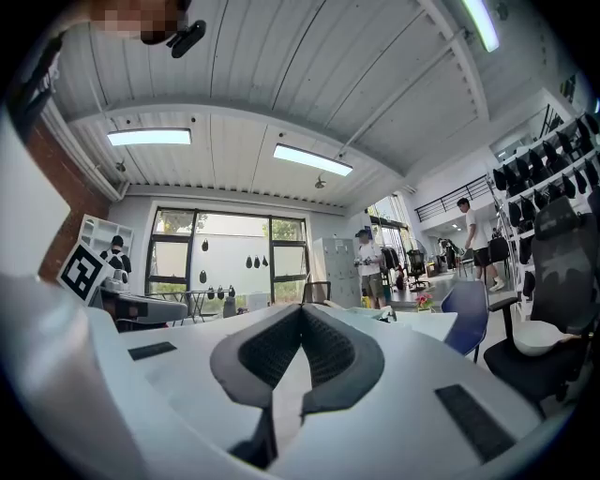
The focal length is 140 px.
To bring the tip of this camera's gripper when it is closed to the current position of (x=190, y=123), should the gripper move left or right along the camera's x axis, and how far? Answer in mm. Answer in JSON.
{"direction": "left", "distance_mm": 1433}

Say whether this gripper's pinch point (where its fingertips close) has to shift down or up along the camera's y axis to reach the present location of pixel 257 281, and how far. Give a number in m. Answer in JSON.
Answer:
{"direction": "down", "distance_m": 0.964}

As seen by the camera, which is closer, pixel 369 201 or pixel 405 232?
pixel 369 201

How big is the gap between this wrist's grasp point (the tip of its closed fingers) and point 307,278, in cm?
347.2

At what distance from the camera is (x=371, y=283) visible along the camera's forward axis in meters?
2.378

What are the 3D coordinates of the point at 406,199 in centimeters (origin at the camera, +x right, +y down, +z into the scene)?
(433.7, -149.1, 500.5)

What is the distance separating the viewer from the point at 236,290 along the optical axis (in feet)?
8.938

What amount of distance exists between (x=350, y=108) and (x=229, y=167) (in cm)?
207.1

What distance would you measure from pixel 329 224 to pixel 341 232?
17.07 inches

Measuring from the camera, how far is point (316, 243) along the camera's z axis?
3.216 meters

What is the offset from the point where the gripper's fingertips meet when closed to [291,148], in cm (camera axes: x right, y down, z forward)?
(-12.0, -111.2, 146.9)

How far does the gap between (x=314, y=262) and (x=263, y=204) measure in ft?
5.787

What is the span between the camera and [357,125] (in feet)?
5.274

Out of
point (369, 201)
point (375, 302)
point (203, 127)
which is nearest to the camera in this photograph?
point (203, 127)

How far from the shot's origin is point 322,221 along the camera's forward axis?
148.79 inches

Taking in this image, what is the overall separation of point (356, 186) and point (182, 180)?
146.43 inches

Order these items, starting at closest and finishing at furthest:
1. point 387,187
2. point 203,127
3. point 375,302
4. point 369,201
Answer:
1. point 203,127
2. point 375,302
3. point 387,187
4. point 369,201

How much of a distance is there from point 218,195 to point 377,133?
3114mm

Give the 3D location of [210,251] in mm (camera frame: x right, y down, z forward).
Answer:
(-1947, 354, 2726)

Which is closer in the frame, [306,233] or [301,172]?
[301,172]

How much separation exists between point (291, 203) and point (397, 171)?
244.6 cm

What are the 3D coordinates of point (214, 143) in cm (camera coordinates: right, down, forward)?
(-127.8, -133.8, 167.5)

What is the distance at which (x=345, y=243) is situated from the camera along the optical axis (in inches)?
126.87

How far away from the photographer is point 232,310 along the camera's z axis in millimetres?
2312

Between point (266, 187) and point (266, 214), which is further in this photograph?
point (266, 214)

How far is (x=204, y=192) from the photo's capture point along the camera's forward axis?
256.5 centimetres

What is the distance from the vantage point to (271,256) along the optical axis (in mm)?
3227
